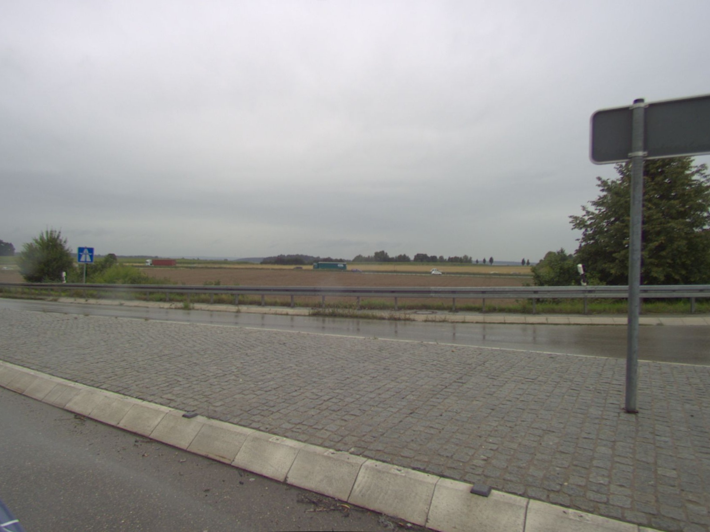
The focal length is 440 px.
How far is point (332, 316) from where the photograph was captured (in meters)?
13.6

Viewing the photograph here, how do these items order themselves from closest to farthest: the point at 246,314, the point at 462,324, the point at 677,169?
the point at 462,324
the point at 246,314
the point at 677,169

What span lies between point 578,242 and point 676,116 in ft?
52.2

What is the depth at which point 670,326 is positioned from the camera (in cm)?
1097

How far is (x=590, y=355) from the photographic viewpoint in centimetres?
1205

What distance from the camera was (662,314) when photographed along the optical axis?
39.3ft

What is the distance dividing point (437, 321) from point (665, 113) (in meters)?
9.02

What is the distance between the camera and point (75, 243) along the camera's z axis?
23045 mm

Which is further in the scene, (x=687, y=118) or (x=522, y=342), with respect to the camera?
(x=522, y=342)

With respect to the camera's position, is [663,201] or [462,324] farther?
[663,201]

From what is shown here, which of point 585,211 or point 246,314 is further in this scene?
point 585,211

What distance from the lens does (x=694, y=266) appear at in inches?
650

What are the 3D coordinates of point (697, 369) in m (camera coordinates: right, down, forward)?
(11.47, 3.37, 15.76)

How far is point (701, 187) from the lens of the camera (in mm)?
15764

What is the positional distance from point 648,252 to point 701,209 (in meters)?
2.17

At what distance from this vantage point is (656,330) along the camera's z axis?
1035 centimetres

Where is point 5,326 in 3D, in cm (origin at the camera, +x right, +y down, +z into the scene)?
(-790, 133, 948)

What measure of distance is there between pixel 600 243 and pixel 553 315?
22.1 feet

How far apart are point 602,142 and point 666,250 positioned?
46.5 ft

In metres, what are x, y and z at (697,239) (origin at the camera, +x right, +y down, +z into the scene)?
(11.50, -0.88, 15.80)

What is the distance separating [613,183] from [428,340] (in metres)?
10.6

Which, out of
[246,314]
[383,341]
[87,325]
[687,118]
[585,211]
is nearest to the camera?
[687,118]

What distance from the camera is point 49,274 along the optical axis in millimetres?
34792
